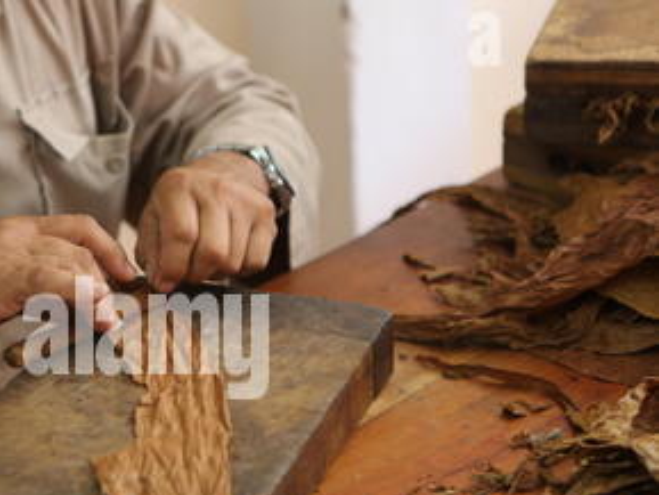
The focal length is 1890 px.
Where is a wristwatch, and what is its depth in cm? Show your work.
Location: (265, 165)
Endpoints: (215, 144), (295, 197)
Span in the image = sqrt((295 - 215)**2 + (197 - 144)**2) = 96 px
Actual span ~ 7.6 cm
Distance = focal length * actual span / span in the image = 1890 * 7.6 / 96 = 149.6 cm
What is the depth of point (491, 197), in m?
1.56
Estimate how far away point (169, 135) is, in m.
1.65
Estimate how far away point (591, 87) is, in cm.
142.6
